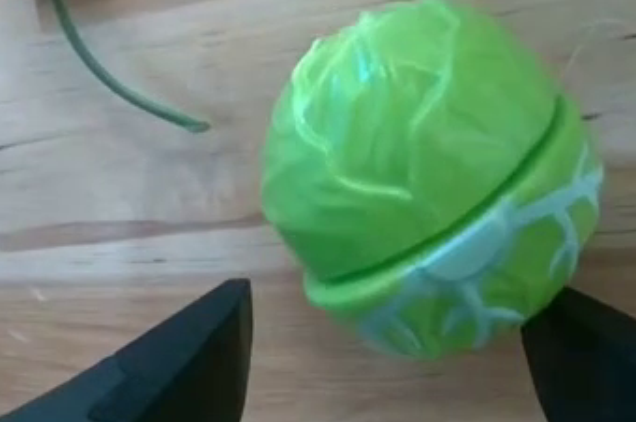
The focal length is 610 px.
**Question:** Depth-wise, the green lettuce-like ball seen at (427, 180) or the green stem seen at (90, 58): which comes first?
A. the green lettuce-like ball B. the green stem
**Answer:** A

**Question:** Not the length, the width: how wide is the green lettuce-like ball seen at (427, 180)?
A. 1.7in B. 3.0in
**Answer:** A

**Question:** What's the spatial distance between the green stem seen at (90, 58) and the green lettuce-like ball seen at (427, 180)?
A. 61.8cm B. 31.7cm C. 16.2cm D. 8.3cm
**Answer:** D

